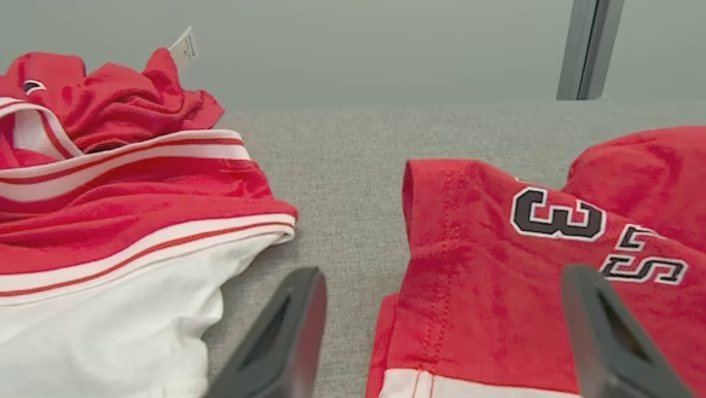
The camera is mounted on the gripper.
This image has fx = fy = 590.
> What's the camera depth reading for pixel (x=548, y=301), in inches?
8 inches.
> Roughly how much farther back than pixel (x=555, y=168) is pixel (x=585, y=41), in inches?
15 inches.
> What distance separates pixel (x=162, y=126) from pixel (x=6, y=197), in inches?
5 inches.
> is pixel (x=525, y=149) nearer to camera compared to pixel (x=6, y=197)
Return a boolean.
False
> Please give distance of pixel (x=548, y=301) from pixel (x=586, y=330). Give it in inches.
4 inches.
> Are the camera and pixel (x=586, y=330) more than 2 inches apart? Return a boolean.
True
> How far into the scene is pixel (x=162, y=126), counting from the camera, in inches?
15 inches.
> Compute the norm of the vector from pixel (x=525, y=149) to pixel (x=585, y=41). Give it in inches.
17 inches.
